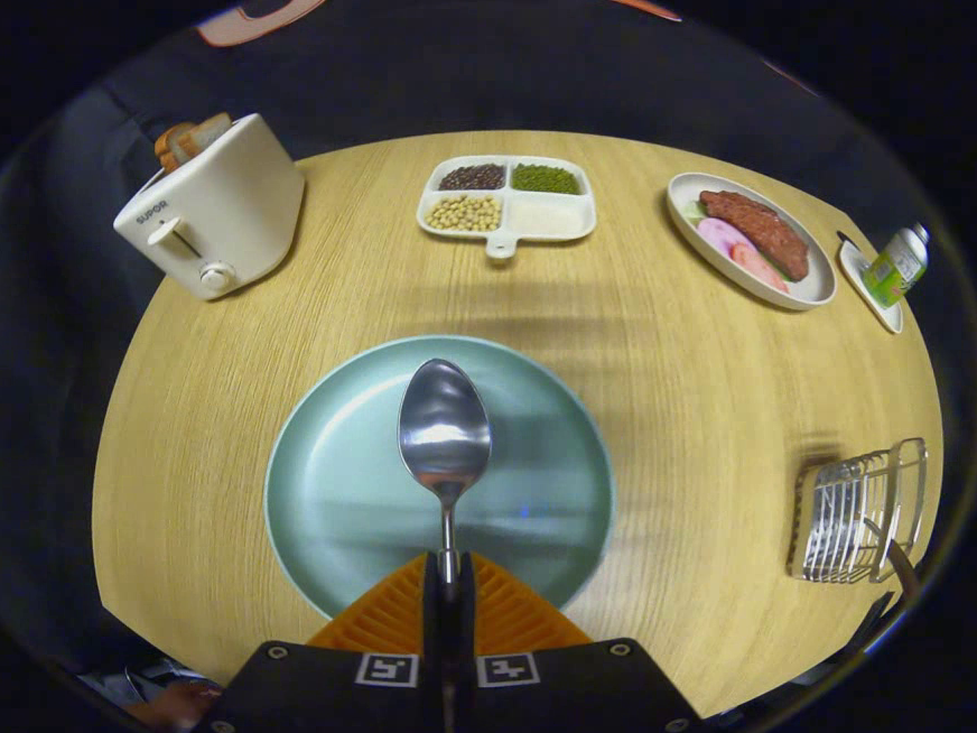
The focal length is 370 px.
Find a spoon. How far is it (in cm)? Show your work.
Position in the image: (444, 426)
Opposite edges: (417, 479), (488, 456)
Size in the image = sqrt((488 - 417)^2 + (479 - 456)^2) = 75 px
Physical size ≈ 3.3 cm
Depth = focal length * physical size / size in the image = 370 * 3.3 / 75 = 16.3 cm
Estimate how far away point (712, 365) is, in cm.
22.6
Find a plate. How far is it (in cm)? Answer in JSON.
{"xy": [354, 516], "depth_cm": 22.7}
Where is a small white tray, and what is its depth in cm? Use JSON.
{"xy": [528, 205], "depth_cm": 29.2}
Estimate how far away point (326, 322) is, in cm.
29.7
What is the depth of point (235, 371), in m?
0.296
